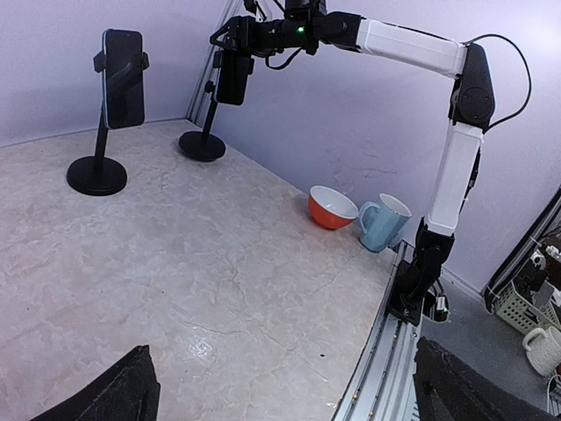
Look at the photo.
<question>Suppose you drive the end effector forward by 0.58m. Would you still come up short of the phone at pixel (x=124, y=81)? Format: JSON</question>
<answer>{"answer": false}</answer>
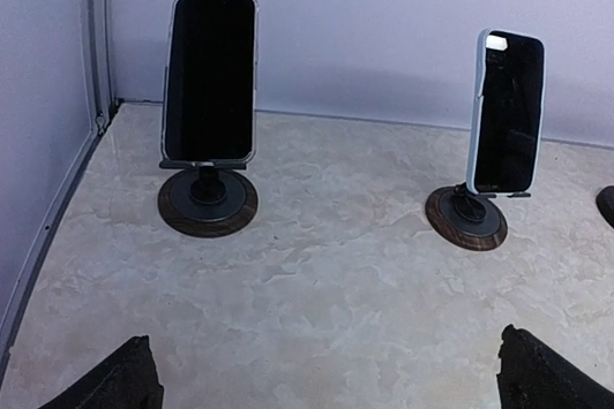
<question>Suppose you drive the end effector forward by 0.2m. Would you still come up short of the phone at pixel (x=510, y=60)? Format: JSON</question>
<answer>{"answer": true}</answer>
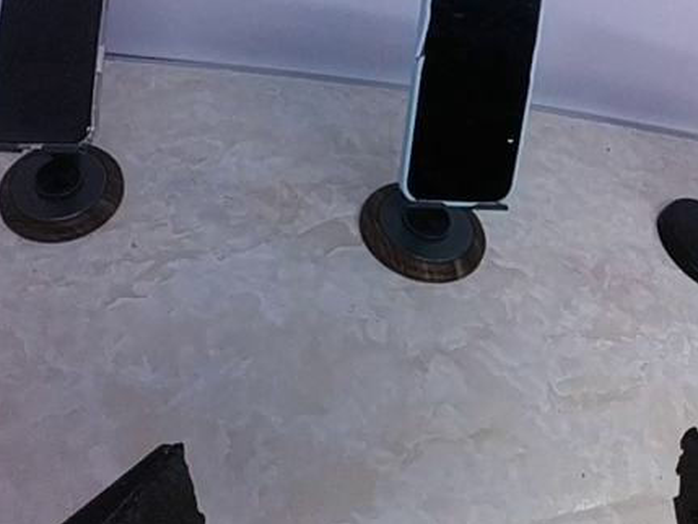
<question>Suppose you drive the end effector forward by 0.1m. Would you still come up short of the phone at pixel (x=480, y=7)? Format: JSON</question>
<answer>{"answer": true}</answer>
